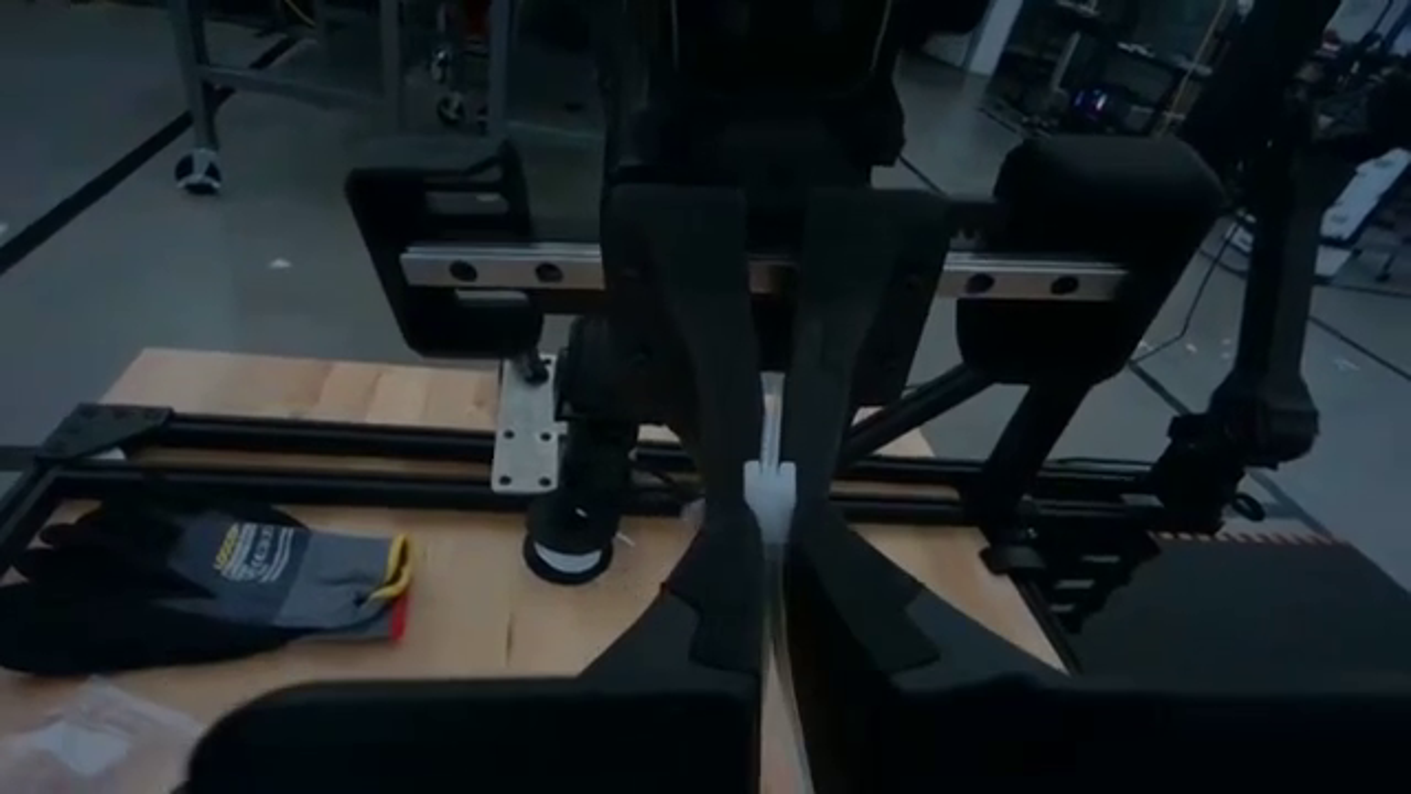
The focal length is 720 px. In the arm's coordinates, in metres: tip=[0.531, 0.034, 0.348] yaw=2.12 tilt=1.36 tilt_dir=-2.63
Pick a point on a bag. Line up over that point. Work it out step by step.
Bag: pixel (770, 490)
Going straight down, the gripper lands: below the image
Offset right in the image ≈ -0.002 m
Offset up in the image ≈ 0.002 m
Image right, in the arm's axes = (cos(yaw), sin(yaw)) = (cos(2.12), sin(2.12)) = (-0.522, 0.853)
Image up, in the arm's axes = (-sin(yaw), cos(yaw)) = (-0.853, -0.522)
Move = offset right × image right + offset up × image up = -0.002 × (-0.522, 0.853) + 0.002 × (-0.853, -0.522) = (-0.001, -0.003) m
Target = tip + move = (0.531, 0.034) + (-0.001, -0.003) = (0.530, 0.031) m
Length of the move = √((-0.001)² + (-0.003)²) = 0.003 m
Lined up before the move (within 0.02 m)? 0.003 < 0.02, so yes
